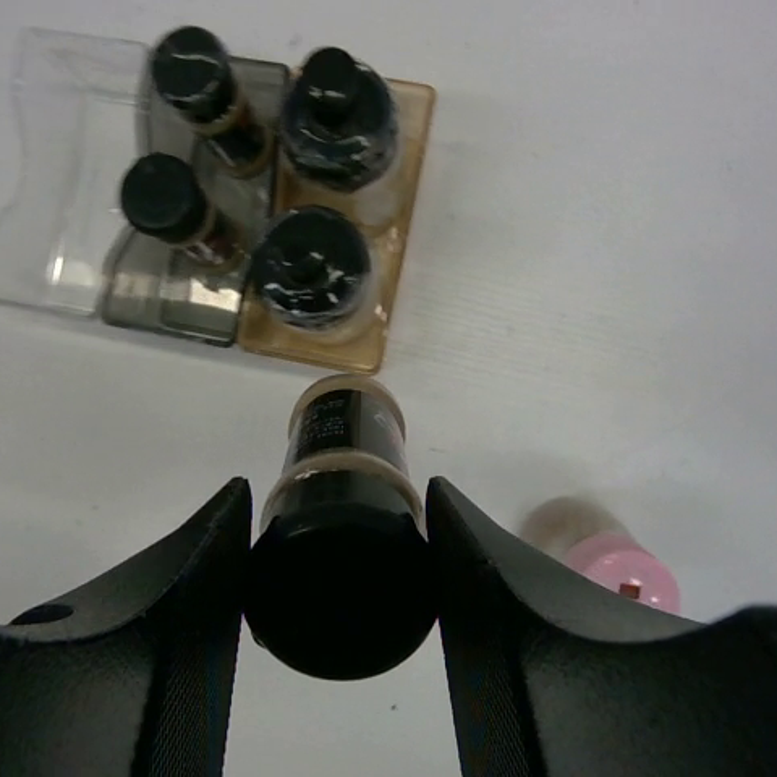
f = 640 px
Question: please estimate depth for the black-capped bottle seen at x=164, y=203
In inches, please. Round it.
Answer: approx. 12 in

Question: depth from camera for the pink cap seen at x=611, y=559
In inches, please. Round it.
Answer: approx. 11 in

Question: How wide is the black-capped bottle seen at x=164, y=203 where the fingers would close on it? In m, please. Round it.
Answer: approx. 0.03 m

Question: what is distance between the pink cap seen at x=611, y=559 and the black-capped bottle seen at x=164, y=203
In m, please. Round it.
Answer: approx. 0.27 m

